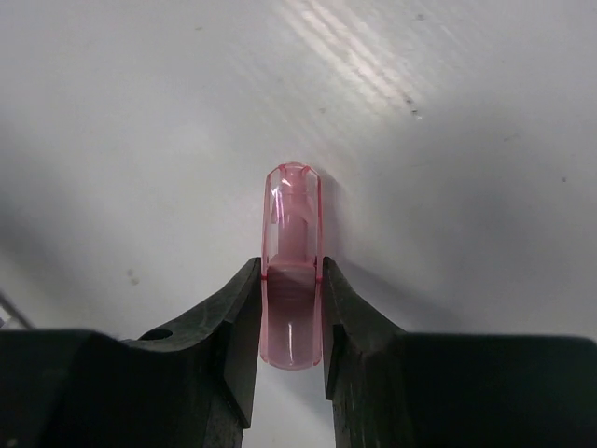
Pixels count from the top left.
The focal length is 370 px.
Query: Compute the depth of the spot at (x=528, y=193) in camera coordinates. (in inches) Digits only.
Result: 5.3
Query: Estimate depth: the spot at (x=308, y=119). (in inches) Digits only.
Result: 5.9
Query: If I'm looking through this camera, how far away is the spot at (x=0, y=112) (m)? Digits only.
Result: 0.191
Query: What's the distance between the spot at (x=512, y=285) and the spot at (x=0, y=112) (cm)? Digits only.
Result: 26.1
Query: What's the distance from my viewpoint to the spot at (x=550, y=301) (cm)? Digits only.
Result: 14.1
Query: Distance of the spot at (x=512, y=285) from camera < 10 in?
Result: yes
